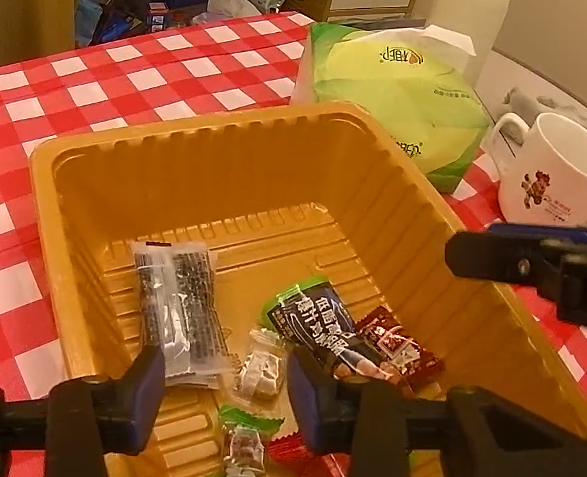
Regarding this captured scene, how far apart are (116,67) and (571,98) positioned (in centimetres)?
60.3

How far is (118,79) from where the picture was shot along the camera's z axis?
407mm

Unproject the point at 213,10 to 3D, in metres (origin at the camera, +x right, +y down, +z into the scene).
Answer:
(-0.162, -0.494, 1.016)

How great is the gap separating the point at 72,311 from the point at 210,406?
0.295 ft

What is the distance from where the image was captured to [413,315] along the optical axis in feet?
0.975

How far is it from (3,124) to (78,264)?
0.199 metres

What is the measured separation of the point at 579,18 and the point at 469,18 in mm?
748

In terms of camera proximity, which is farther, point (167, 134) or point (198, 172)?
point (198, 172)

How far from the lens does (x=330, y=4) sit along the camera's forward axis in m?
1.080

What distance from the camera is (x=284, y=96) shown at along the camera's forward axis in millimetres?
442

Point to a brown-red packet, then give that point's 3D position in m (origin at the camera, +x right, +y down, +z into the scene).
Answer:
(403, 355), at (0.060, 0.063, 0.268)

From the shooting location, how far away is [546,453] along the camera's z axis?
6.8 centimetres

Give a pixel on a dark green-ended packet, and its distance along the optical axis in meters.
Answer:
(317, 327), 0.267 meters

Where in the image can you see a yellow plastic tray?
[188, 156]

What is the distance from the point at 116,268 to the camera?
0.921ft

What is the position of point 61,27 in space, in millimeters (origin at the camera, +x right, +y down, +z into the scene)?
(-416, -389, 804)

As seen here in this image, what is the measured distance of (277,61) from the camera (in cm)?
47.9

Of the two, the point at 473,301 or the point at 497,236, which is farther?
the point at 473,301

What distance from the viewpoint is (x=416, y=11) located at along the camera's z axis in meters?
1.265

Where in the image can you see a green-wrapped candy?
(246,447)

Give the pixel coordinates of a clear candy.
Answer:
[263, 372]

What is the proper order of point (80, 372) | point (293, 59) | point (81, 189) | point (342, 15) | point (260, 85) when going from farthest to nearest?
1. point (342, 15)
2. point (293, 59)
3. point (260, 85)
4. point (81, 189)
5. point (80, 372)

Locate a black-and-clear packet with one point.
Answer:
(181, 320)
